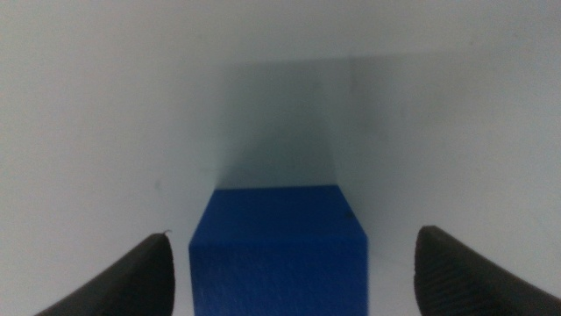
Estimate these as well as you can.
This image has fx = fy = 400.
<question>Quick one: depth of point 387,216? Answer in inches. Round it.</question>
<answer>7in</answer>
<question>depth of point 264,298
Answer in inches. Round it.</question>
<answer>5in</answer>
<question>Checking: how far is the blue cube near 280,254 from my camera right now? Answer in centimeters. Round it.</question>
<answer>11cm</answer>
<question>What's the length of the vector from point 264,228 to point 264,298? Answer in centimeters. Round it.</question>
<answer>2cm</answer>
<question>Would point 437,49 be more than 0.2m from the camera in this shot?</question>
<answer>no</answer>
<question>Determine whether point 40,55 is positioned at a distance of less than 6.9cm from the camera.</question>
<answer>no</answer>
